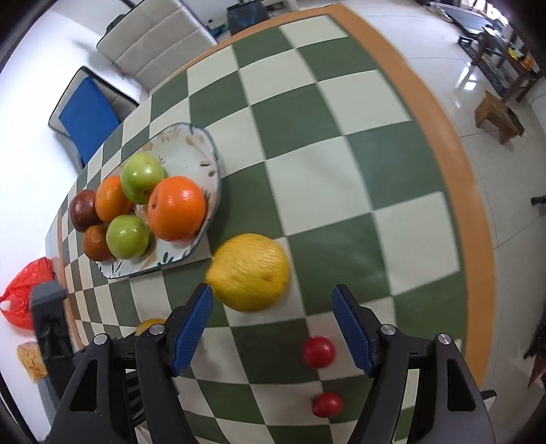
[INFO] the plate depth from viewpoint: 0.214 meters
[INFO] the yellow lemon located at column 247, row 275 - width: 0.055 meters
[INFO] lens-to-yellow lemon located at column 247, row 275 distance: 0.136 meters
